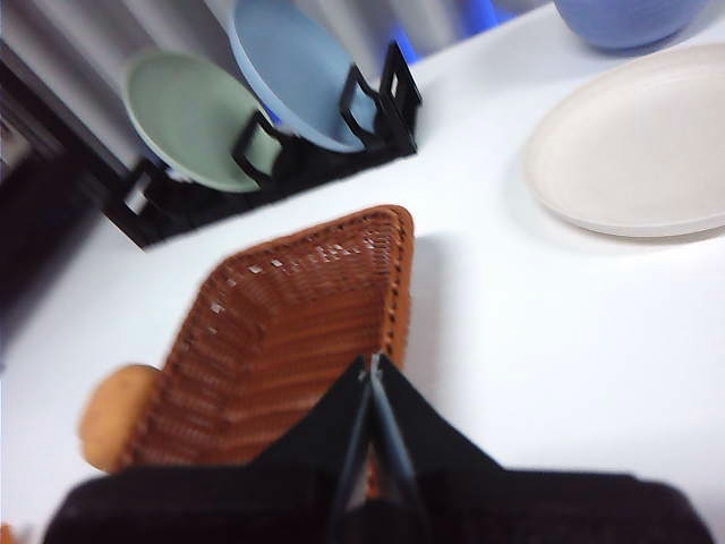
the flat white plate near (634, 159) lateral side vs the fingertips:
Right.
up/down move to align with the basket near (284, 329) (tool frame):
Down 12.9 cm.
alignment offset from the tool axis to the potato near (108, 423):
Left 19.4 cm / down 16.9 cm.
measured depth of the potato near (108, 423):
37.7 cm.
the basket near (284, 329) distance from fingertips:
31.4 cm.
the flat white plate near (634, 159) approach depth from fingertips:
27.7 cm.
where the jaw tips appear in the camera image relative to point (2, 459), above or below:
Above.
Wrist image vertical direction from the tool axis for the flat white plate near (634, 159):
Up.
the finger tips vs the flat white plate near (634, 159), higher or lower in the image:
Lower.
